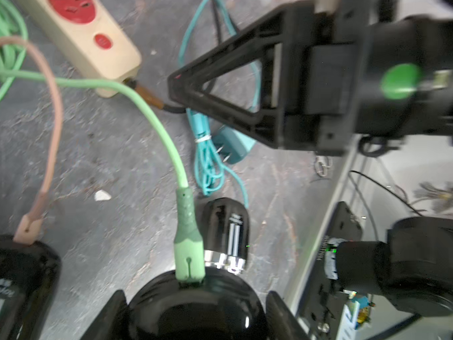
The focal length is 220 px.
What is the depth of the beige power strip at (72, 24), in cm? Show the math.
Real size ≈ 5.2 cm
Edges: (53, 42), (99, 1)
Apparent size = √((99 - 53)² + (42 - 1)²) = 62 px
Distance = focal length · real size / apparent size = 220 · 5.2 / 62 = 18.5 cm
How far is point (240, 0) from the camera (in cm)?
37.1
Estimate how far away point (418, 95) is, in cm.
10.5
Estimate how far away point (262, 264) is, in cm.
27.1
